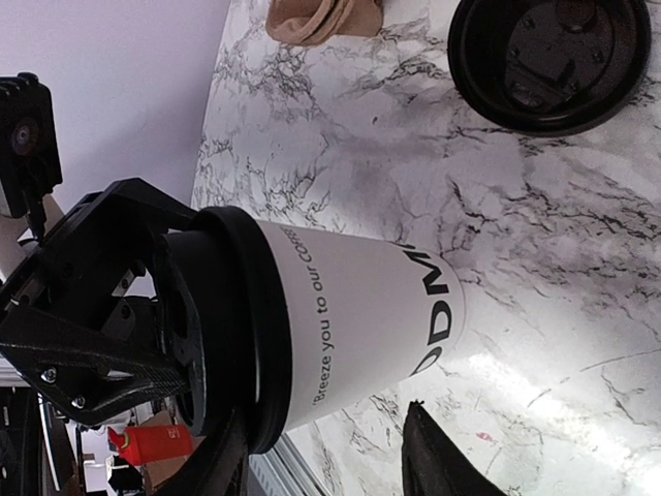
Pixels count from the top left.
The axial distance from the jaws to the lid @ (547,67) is 74 millimetres.
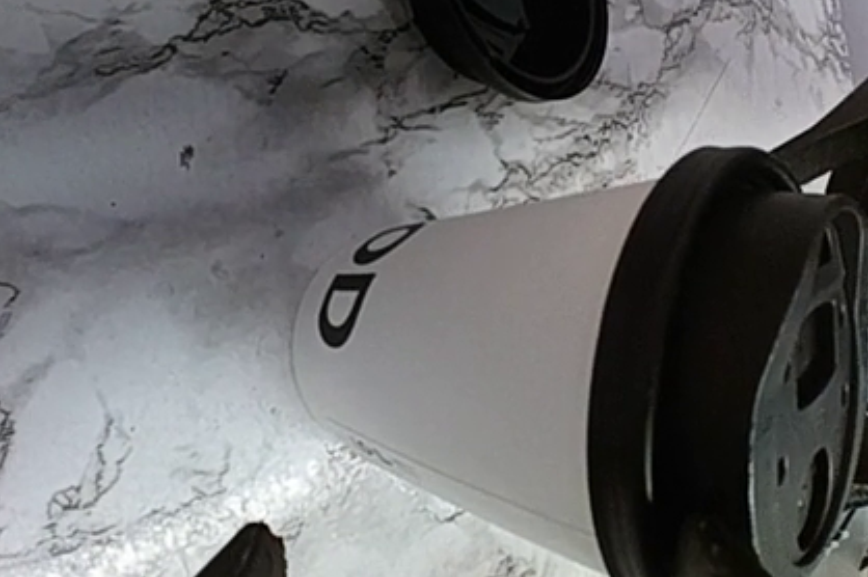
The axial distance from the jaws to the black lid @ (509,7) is 173 millimetres.
